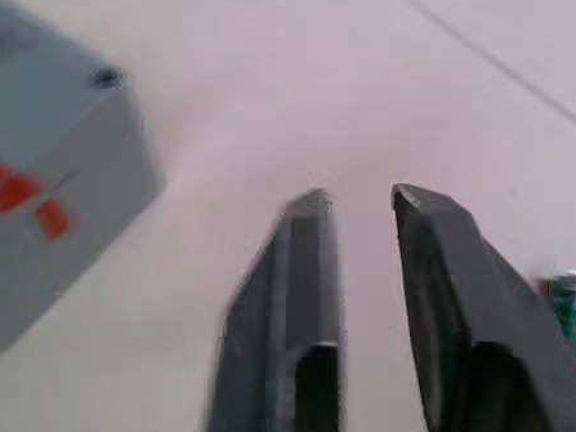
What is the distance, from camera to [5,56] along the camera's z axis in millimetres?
143

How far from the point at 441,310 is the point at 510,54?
0.215 meters

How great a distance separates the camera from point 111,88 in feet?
0.464

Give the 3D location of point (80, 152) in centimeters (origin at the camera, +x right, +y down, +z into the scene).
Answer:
(-6.0, -1.8, 14.5)

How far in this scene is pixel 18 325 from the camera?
16.9 cm

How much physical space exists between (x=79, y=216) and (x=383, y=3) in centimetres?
18.9

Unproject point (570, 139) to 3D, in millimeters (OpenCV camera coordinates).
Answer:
(126, -34, 218)

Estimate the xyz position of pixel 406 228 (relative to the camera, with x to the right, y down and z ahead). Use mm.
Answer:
(20, 2, 85)

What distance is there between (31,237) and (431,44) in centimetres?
19.8

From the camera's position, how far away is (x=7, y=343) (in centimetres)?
17.0

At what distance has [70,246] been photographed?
0.548ft

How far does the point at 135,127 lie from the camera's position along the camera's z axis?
16.0 centimetres

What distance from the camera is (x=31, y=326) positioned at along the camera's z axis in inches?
6.90

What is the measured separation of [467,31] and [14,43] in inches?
8.01

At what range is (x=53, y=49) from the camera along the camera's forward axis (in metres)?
0.146

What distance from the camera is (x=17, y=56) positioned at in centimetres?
14.4

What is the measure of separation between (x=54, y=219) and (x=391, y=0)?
7.93 inches
